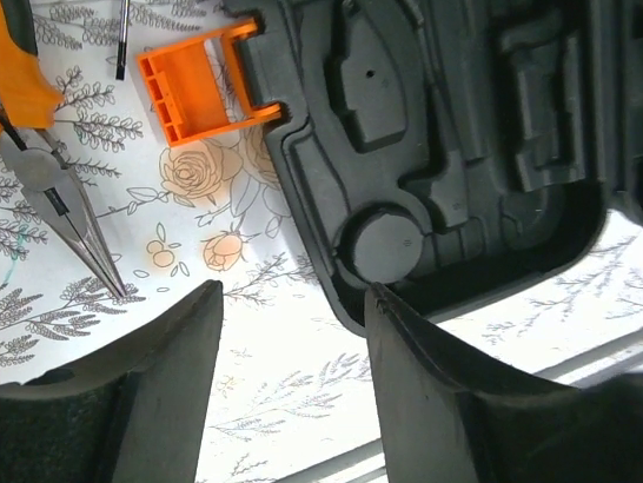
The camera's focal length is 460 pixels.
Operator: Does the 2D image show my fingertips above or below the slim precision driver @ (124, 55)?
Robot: The fingertips appear below the slim precision driver @ (124, 55) in the 2D image.
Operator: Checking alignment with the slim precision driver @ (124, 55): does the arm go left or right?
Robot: My answer: left.
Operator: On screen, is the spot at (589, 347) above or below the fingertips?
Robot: The spot at (589, 347) appears below the fingertips in the image.
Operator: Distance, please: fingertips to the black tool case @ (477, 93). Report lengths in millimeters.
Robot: 127 millimeters in a straight line.
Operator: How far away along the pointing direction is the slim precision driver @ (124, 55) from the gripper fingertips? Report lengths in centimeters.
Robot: Approx. 8.0 centimeters.
